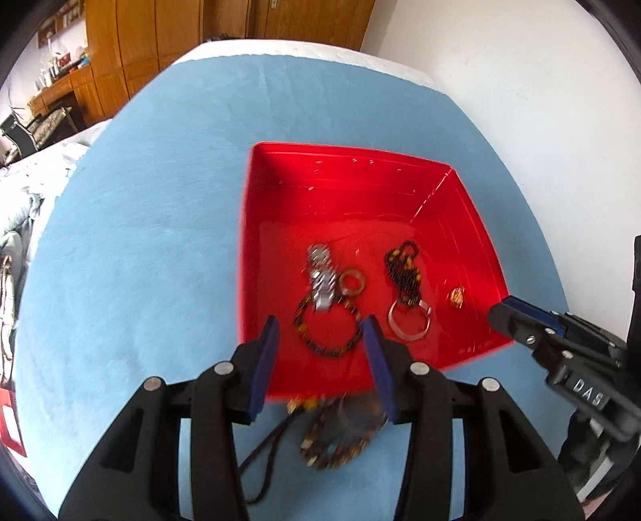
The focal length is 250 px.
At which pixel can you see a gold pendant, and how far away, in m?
(457, 297), 0.245 m

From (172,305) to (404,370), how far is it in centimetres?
20.1

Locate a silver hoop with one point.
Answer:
(409,325)

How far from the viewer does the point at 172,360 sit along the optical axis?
0.17m

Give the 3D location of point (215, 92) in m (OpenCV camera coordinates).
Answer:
(-0.211, -0.344, 0.366)

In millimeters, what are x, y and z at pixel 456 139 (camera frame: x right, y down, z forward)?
(306, -294, 453)

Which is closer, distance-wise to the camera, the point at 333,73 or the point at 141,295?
the point at 141,295

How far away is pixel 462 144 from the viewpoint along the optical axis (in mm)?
449

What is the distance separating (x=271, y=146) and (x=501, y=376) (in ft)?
1.19

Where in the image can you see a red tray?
[257, 209]

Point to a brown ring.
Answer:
[353,283]

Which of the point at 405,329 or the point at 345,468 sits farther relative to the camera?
the point at 405,329

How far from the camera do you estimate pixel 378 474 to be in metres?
0.16

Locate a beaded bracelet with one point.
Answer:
(327, 329)

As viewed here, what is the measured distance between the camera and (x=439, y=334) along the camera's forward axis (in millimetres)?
227

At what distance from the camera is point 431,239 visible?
0.28 m

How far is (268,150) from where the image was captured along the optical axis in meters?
0.22

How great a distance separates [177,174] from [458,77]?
3.258ft

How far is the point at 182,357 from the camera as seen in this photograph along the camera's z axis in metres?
0.18

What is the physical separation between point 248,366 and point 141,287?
187 mm

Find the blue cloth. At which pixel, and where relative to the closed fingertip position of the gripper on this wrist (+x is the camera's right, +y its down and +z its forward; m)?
(140,241), offset (-0.195, -0.063, 0.082)

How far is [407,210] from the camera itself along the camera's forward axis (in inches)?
11.53

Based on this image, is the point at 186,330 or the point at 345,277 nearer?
the point at 186,330
